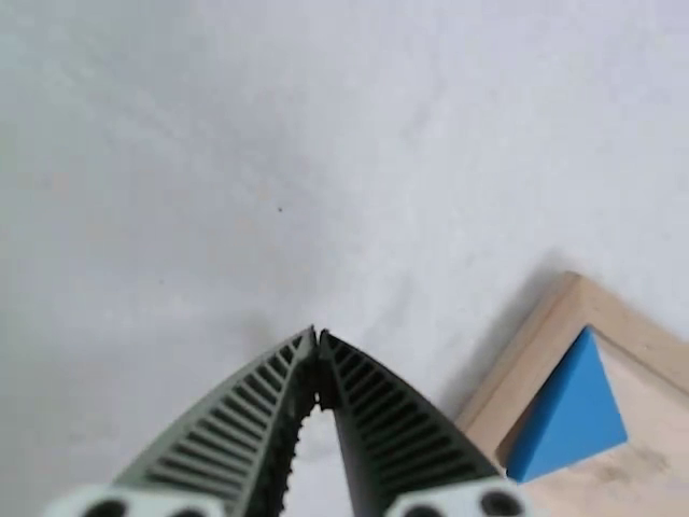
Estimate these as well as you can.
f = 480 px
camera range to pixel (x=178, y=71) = 12.8 cm.
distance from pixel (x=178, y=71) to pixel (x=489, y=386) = 12.0 cm.
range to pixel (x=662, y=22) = 13.1 cm.
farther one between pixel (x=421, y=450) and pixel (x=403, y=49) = Pixel (x=403, y=49).
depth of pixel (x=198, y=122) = 13.0 cm.
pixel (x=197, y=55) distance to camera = 12.8 cm.
